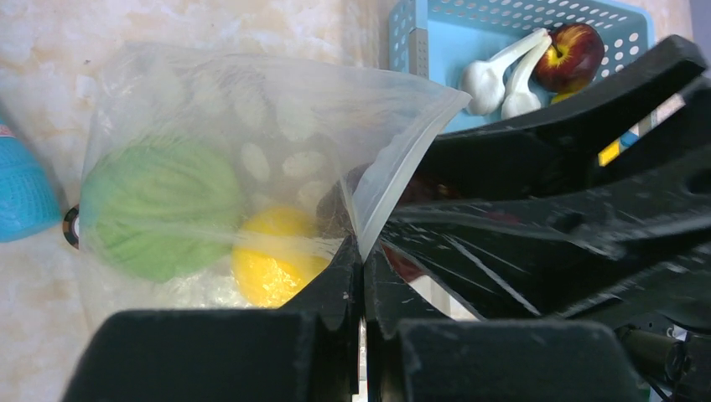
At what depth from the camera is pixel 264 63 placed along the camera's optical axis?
311 mm

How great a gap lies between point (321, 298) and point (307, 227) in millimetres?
159

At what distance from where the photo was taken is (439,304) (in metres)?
0.36

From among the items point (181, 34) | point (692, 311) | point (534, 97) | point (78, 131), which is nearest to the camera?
point (692, 311)

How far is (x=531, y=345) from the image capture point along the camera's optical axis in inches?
1.26

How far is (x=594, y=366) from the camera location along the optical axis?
3.1 cm

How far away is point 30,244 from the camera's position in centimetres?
25.8

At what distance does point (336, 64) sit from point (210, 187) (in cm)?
17.7

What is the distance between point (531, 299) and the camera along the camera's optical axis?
0.14 m

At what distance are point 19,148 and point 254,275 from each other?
0.18m

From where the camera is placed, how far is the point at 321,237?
9.41 inches

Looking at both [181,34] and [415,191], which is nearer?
[415,191]

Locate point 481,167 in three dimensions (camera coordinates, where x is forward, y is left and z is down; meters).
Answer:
(0.174, -0.058, -0.016)

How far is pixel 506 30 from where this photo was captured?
1.342ft

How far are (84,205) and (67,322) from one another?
11.1cm

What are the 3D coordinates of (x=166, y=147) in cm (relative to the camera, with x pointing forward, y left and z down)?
(23.6, 12.8, -3.5)

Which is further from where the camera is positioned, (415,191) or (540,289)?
(415,191)

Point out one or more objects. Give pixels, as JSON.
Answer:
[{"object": "clear dotted plastic zip-top bag", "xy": [277, 117]}]
